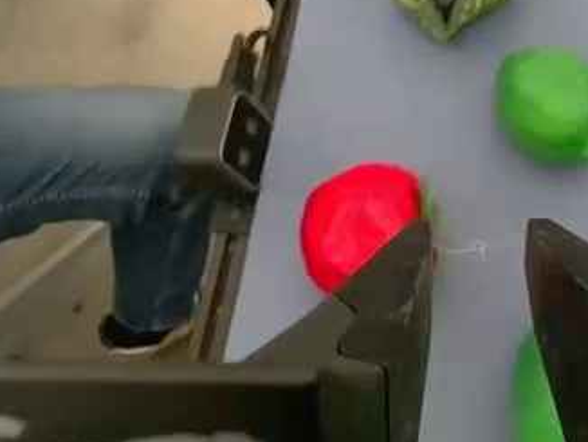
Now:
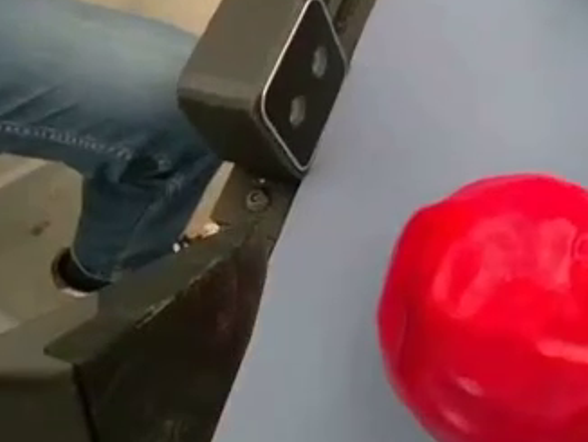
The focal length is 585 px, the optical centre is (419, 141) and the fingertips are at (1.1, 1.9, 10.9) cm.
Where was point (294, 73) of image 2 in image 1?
[237, 136]
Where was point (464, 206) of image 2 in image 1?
[327, 188]
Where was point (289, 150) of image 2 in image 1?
[246, 179]
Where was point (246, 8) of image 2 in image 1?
[201, 108]
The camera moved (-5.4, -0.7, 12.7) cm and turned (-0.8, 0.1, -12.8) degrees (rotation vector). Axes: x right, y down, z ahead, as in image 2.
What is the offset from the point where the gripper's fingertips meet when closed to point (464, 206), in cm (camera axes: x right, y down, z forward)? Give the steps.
In image 1: (327, 188)
Lens distortion: small
Corrected for the turn = (327, 188) rotated by (0.8, -0.1, 12.8) degrees = (319, 158)
Disparity in x = 319 - 464 = -145 px
Pixels from centre = 319 - 419 = -100 px
Depth = (focal length × move right - pixels from centre × move ahead) / disparity = (585 × (-5.4) - (-100) × 12.7) / (-145) = (-3159 - (-1270)) / (-145) = -1889 / (-145) = 13.0 cm
Right of the camera = (x - centre x) × depth / focal length = (464 - 419) × 13.0 / 585 = 1.0 cm
Down from the camera = (y - centre y) × depth / focal length = (206 - 141) × 13.0 / 585 = 1.4 cm
From the fingertips = (right, down, depth) - fingertips = (1.0, 1.4, 13.0) - (1.1, 1.9, 10.9) = (-0.1, -0.5, 2.1) cm
Between the fingers? no
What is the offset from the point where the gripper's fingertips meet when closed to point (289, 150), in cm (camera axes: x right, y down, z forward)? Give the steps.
In image 1: (246, 179)
Lens distortion: too large to triangulate
Depth by eye ≈ 17.3 cm
Right of the camera = (x - centre x) × depth / focal length = (289 - 419) × 17.3 / 585 = -3.8 cm
Down from the camera = (y - centre y) × depth / focal length = (150 - 141) × 17.3 / 585 = 0.3 cm
From the fingertips = (right, down, depth) - fingertips = (-3.8, 0.3, 17.3) - (1.1, 1.9, 10.9) = (-4.9, -1.6, 6.4) cm
Between the fingers? no
